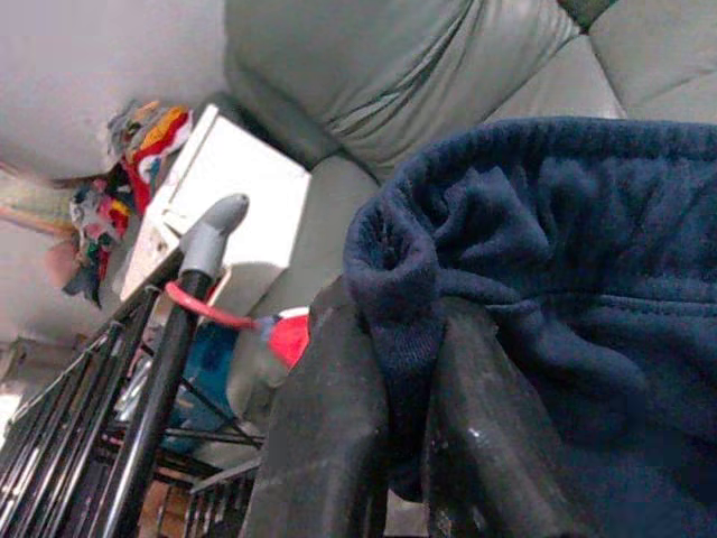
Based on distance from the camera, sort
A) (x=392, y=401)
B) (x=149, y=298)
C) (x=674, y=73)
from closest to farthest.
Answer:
1. (x=392, y=401)
2. (x=149, y=298)
3. (x=674, y=73)

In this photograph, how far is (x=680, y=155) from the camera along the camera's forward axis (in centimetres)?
8.7

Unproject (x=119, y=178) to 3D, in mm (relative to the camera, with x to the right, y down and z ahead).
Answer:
(-659, -251, 1225)

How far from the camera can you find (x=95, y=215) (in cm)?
134.2

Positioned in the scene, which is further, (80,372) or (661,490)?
(80,372)

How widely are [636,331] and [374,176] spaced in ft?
2.950

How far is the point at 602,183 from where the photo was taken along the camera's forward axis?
0.088 meters

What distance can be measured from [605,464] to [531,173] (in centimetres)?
7.1

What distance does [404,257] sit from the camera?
70 millimetres

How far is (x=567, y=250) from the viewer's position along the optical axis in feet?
0.315

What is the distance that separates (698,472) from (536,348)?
5.2 cm

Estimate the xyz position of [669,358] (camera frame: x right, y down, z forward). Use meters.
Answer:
(0.066, 0.019, 0.097)

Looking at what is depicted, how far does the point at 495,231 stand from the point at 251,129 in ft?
3.587

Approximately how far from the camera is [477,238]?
8.8 centimetres

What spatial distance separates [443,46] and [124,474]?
0.770 m

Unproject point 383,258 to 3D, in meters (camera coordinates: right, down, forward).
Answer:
(0.004, -0.002, 0.076)

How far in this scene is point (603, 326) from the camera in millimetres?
98

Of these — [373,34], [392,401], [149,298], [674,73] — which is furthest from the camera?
[373,34]

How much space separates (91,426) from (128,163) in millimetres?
1003

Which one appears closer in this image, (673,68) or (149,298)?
(149,298)

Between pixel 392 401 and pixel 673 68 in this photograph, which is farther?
pixel 673 68

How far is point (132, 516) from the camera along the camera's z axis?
0.750ft

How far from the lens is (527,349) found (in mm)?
95
